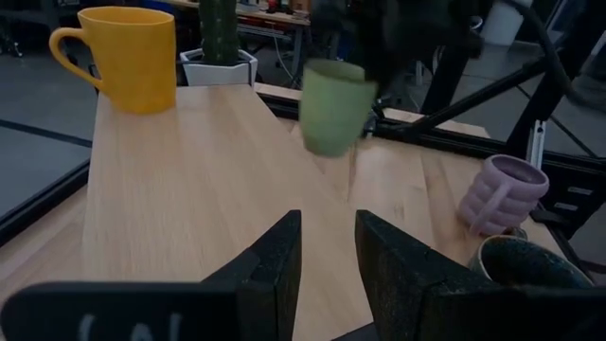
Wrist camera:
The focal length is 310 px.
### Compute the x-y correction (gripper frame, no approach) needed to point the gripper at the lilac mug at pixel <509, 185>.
The alignment correction needed for the lilac mug at pixel <509, 185> in the end effector's frame is 26.5 centimetres to the right and 10.0 centimetres down.

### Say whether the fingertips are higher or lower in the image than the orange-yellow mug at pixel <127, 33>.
In the image, the fingertips appear lower than the orange-yellow mug at pixel <127, 33>.

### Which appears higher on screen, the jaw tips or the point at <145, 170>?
In the picture, the point at <145, 170> appears higher than the jaw tips.

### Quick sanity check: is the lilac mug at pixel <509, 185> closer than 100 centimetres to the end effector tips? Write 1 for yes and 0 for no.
1

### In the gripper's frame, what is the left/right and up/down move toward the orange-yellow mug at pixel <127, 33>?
Along its own axes, the gripper should go toward the orange-yellow mug at pixel <127, 33> by 18.4 centimetres to the left and 8.2 centimetres up.

